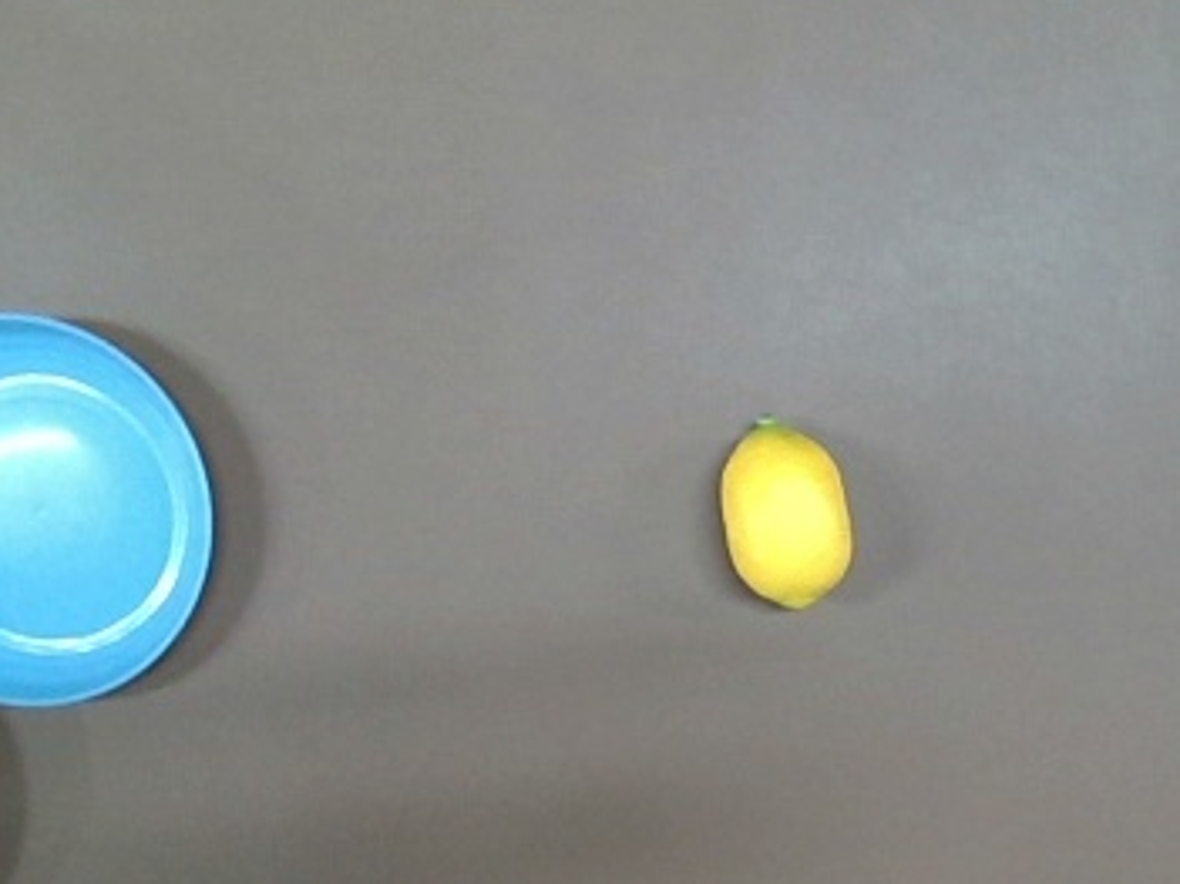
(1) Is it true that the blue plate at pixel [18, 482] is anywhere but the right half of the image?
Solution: yes
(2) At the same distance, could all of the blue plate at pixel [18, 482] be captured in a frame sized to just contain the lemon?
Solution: no
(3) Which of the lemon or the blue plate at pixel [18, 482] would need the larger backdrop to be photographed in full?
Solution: the blue plate
